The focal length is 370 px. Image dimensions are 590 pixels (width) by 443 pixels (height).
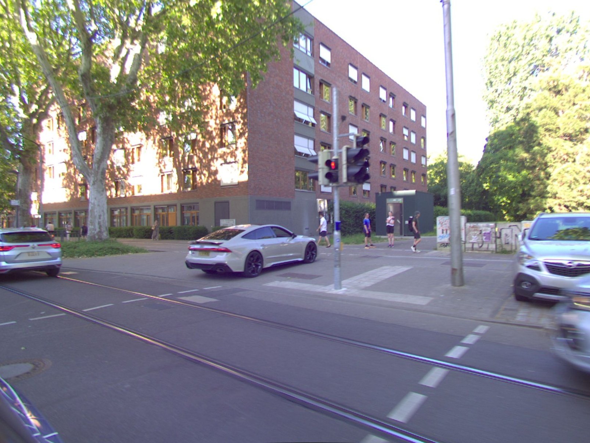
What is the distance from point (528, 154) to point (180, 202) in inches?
1283

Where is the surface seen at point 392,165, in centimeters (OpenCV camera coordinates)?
(1355, -751, 5051)

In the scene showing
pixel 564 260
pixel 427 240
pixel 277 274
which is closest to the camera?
pixel 564 260

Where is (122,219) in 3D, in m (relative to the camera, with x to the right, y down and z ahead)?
(-18.29, -0.20, 40.03)

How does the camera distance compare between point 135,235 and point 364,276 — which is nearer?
point 364,276

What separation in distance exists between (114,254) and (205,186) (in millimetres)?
14301

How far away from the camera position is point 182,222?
33.3m

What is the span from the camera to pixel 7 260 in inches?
373

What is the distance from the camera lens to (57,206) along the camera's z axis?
48655 mm

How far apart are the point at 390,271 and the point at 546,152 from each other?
2864 centimetres

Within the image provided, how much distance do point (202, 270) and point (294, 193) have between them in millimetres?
23184

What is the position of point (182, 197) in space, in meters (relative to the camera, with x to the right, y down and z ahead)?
(-9.89, -2.05, 32.94)

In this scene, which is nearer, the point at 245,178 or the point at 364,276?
the point at 364,276

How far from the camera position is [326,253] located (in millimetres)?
16818

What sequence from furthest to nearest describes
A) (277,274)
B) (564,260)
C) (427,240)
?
(427,240) > (277,274) > (564,260)

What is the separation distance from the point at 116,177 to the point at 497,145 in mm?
39680

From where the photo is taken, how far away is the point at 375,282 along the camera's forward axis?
917 cm

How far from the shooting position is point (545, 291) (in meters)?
5.82

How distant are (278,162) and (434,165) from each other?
5751 cm

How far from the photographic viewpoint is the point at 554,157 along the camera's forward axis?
33434mm

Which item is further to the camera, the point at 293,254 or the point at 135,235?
the point at 135,235

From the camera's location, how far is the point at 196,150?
31.9 m

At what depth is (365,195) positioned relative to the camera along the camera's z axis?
1733 inches
